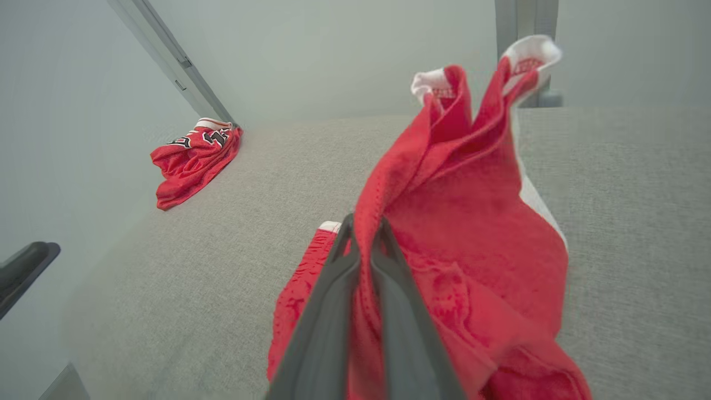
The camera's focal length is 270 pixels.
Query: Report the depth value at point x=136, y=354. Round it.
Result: From where the picture was taken, point x=136, y=354 is about 11 in away.
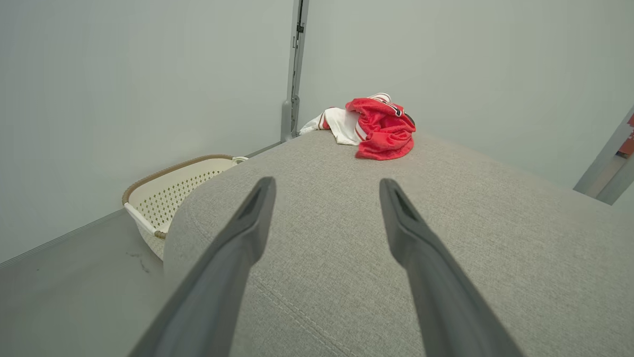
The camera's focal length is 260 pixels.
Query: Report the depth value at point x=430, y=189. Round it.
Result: From where the picture was taken, point x=430, y=189 is about 14 in away.
